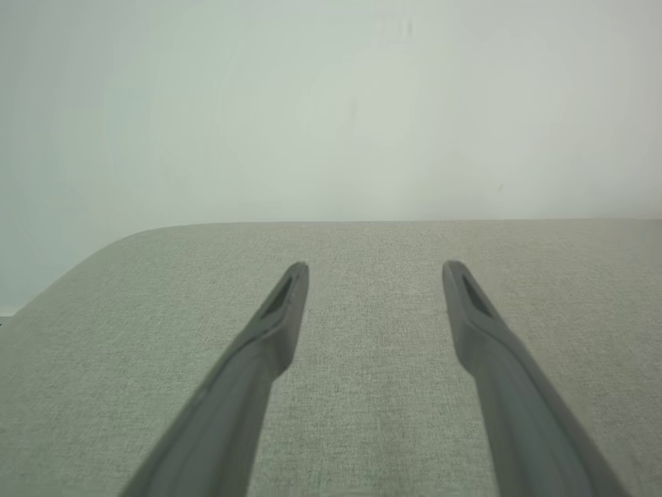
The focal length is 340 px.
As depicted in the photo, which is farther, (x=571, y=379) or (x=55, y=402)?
(x=55, y=402)

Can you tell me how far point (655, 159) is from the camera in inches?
22.06

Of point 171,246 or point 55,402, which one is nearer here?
point 55,402

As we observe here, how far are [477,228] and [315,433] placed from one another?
0.335 meters

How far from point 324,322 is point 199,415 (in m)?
0.218

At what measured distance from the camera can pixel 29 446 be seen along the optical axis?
0.696ft

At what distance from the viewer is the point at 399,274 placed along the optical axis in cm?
33.0

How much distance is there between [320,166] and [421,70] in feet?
0.757

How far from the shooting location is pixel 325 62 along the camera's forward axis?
0.546 m

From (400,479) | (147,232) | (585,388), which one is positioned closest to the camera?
(400,479)

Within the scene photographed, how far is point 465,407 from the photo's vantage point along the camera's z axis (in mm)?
200

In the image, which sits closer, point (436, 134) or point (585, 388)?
point (585, 388)

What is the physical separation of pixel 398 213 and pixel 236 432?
1.985ft

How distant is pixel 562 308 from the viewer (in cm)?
26.7

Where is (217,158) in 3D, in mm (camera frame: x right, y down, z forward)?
(-197, -158, 621)

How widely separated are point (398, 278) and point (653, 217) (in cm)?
66.9

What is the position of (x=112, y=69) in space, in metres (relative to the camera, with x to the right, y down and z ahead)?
(-0.346, -0.284, 0.569)

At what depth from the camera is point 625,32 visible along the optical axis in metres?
0.484

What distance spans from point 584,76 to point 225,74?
0.596 metres

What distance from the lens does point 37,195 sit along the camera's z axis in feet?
2.177

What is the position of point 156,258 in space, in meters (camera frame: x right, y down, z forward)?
(-0.204, 0.012, 0.416)

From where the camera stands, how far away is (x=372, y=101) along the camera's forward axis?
1.856 feet

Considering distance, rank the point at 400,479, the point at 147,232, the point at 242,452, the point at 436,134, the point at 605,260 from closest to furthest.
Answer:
1. the point at 242,452
2. the point at 400,479
3. the point at 605,260
4. the point at 147,232
5. the point at 436,134
